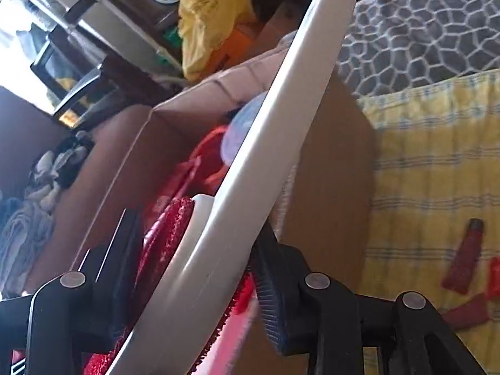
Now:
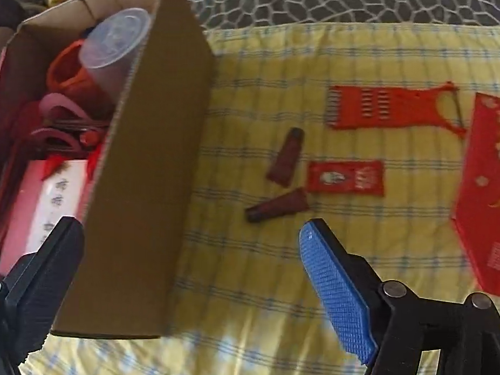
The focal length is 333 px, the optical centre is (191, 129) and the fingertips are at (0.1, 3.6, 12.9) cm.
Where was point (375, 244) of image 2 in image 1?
out of view
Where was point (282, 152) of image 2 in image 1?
[461, 250]
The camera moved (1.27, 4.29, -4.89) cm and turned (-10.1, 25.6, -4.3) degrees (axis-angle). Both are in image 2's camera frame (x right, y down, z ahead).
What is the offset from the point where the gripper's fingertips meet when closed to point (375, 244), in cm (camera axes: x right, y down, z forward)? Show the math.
In image 1: out of view, so can't triangulate
Depth ≈ 23.6 cm
Right of the camera ≈ 15.4 cm
Down from the camera ≈ 9.6 cm
Offset = (right, down, depth) - fingertips = (15.4, 9.6, 23.6) - (0.1, 3.6, 12.9) = (15.3, 6.0, 10.7) cm
Between the fingers? no
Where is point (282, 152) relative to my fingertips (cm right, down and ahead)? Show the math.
In image 1: (461, 250)
Lens distortion: too large to triangulate
Depth ≈ 30.7 cm
Right of the camera ≈ 8.7 cm
Down from the camera ≈ 2.2 cm
Offset = (right, down, depth) - fingertips = (8.7, 2.2, 30.7) - (0.1, 3.6, 12.9) = (8.6, -1.4, 17.8) cm
Between the fingers? no
